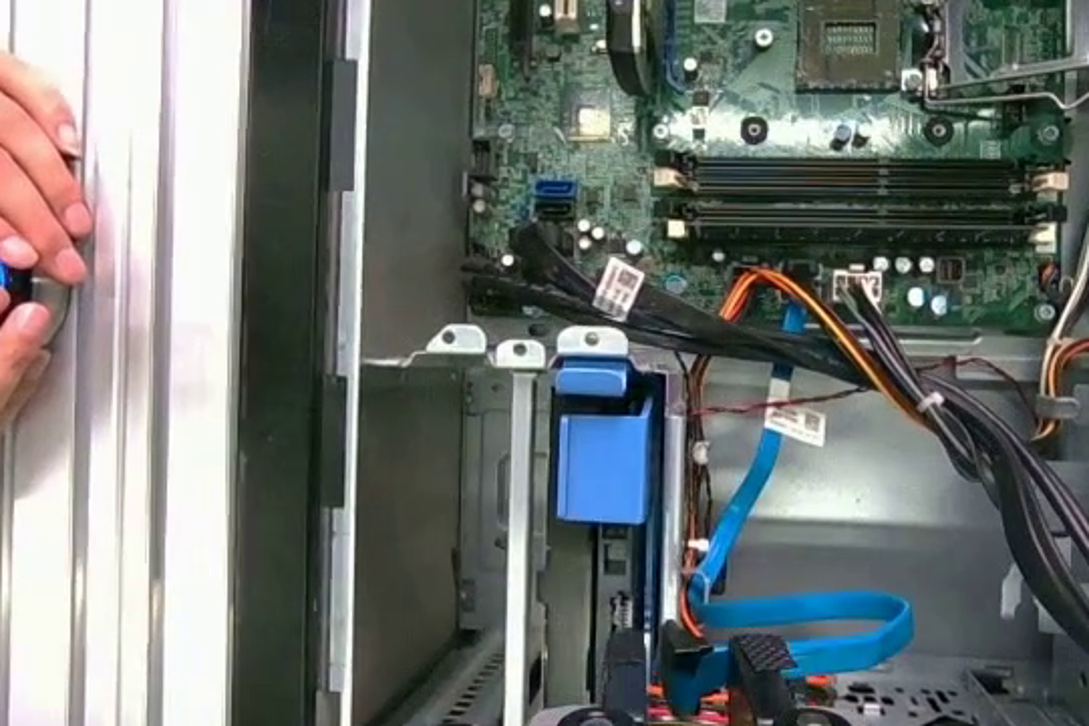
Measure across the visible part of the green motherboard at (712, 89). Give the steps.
Physical span ≈ 23.9 cm
Edges: (477, 80), (1051, 103)
Span in the image = √((1051 - 477)² + (103 - 80)²) = 574 px
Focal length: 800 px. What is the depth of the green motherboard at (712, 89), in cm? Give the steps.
Depth = focal length · physical span / span in the image = 800 · 23.9 / 574 = 33.3 cm
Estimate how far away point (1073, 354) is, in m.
0.303
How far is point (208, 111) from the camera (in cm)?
38.1
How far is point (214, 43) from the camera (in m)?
0.381
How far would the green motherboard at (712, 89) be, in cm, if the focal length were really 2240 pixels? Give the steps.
Depth = focal length · physical span / span in the image = 2240 · 23.9 / 574 = 93.3 cm
